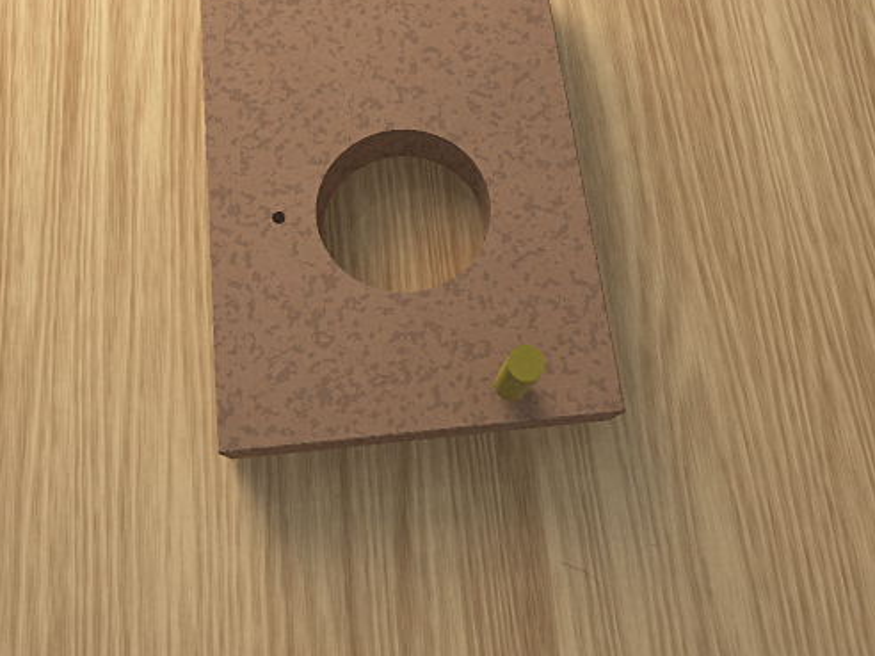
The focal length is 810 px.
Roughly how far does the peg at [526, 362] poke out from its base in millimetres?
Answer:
32
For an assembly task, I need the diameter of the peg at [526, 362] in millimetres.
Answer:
10
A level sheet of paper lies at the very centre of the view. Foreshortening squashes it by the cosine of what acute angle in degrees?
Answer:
14
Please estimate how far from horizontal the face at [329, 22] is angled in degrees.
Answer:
0
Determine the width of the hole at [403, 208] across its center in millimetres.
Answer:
55
